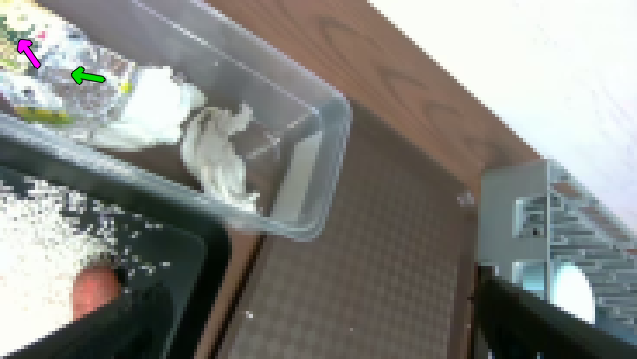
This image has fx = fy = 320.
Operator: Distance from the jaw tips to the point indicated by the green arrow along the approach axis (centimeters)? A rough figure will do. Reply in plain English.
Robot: 17 cm in the pointing direction.
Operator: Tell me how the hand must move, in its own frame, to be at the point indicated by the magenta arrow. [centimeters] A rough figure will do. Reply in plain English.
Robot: Should be 22 cm to the left, 6 cm up and 18 cm forward.
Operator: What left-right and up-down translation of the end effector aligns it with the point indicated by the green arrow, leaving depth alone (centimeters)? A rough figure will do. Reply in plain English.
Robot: Translate 18 cm to the left and 4 cm up.
